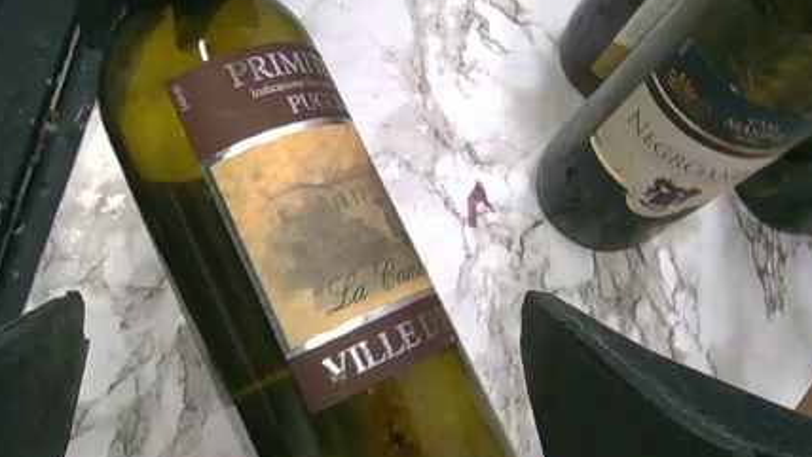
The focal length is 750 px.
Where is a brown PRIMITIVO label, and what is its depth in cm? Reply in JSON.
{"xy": [342, 279], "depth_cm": 19.8}
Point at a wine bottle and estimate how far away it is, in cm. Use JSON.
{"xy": [805, 18], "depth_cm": 23.5}
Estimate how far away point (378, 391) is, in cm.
19.1
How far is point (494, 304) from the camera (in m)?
0.378
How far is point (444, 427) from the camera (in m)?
0.194
